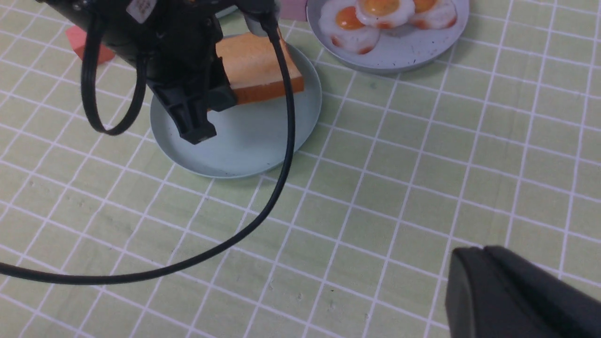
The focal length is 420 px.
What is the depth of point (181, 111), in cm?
31.9
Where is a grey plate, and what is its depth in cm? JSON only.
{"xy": [245, 150], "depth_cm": 46.0}
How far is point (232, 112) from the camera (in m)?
0.483
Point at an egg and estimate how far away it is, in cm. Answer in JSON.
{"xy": [385, 14], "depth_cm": 50.4}
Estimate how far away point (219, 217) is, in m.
0.431
